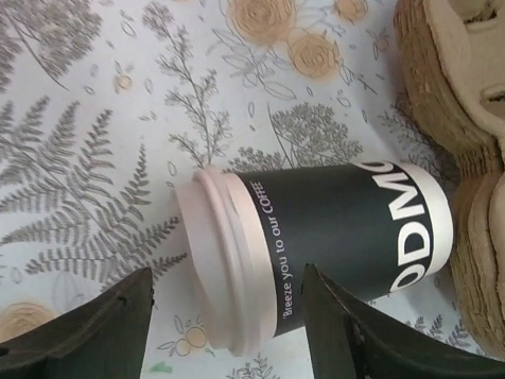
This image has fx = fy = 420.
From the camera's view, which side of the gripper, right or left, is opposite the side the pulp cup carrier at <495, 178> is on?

Left.

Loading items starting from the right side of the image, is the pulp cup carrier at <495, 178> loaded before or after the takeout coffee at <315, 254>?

Before.

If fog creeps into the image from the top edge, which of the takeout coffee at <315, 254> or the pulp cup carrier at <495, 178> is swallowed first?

The pulp cup carrier.

